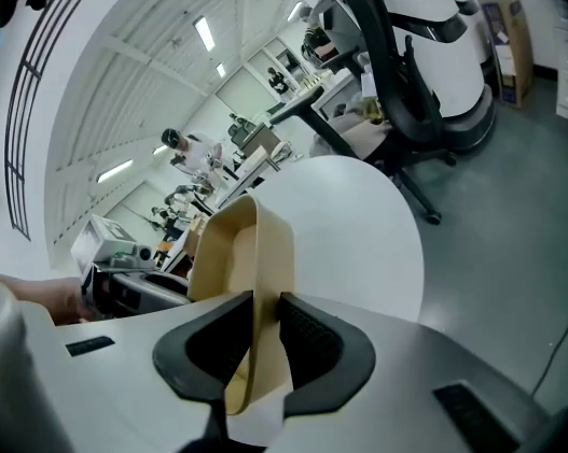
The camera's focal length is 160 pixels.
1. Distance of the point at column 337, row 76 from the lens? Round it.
Approx. 116 cm.
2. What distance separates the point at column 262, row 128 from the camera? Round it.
Approx. 311 cm.
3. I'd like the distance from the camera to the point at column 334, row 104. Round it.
Approx. 114 cm.
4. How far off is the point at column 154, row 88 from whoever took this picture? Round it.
Approx. 192 cm.
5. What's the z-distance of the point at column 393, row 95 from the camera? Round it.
Approx. 34 cm.
